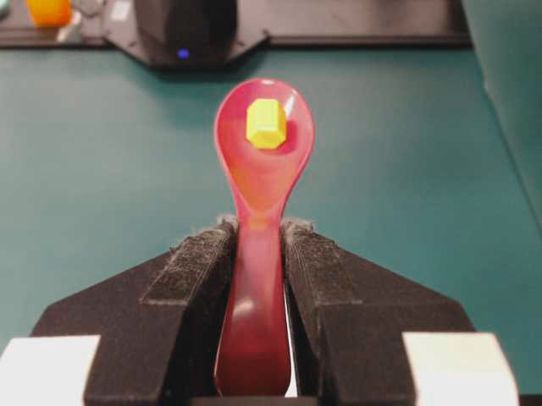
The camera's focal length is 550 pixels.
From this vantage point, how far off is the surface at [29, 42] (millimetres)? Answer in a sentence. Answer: The surface at [29, 42] is at a depth of 641 mm.
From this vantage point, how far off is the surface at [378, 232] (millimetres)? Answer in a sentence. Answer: The surface at [378, 232] is at a depth of 509 mm.
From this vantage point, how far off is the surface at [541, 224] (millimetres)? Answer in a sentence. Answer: The surface at [541, 224] is at a depth of 520 mm.
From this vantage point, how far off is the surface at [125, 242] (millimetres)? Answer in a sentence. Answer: The surface at [125, 242] is at a depth of 486 mm.
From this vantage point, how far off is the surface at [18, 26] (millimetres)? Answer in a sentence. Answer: The surface at [18, 26] is at a depth of 666 mm.
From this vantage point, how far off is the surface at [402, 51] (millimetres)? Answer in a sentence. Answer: The surface at [402, 51] is at a depth of 683 mm.
